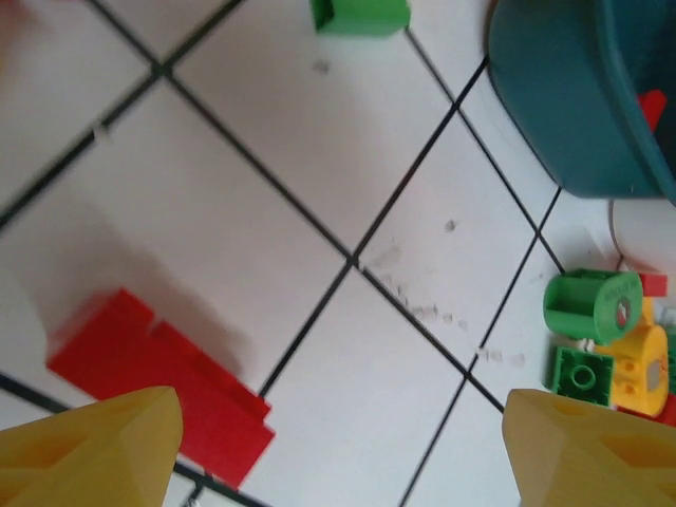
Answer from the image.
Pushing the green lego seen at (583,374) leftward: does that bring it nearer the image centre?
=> yes
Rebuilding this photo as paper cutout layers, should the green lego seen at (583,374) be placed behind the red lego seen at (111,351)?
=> yes
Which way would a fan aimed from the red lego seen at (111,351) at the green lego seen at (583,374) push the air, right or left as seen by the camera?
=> right
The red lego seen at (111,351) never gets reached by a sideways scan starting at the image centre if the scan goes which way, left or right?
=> right
